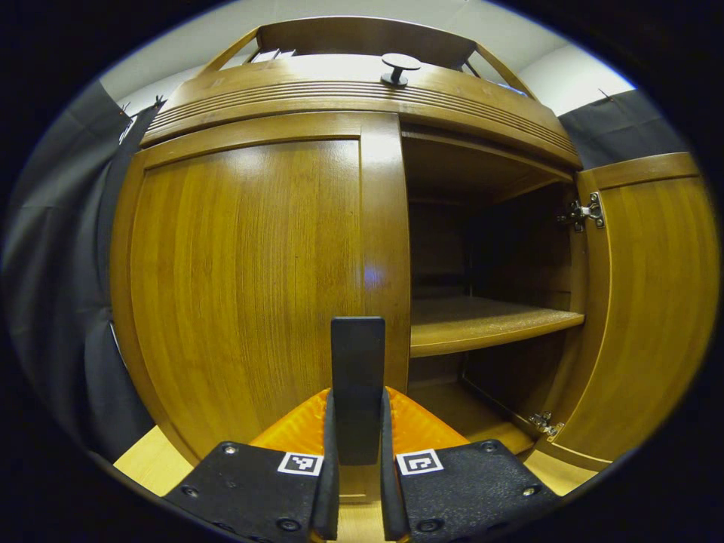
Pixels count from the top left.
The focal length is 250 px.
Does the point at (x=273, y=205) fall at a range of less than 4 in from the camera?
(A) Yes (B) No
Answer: B
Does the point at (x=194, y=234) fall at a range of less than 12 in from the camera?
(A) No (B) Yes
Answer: B
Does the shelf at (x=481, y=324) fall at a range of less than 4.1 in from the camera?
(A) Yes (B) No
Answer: B
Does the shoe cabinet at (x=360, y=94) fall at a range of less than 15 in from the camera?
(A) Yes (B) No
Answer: A
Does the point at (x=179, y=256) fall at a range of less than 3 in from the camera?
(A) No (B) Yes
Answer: A
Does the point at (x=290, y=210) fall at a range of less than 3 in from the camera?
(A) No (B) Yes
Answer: A
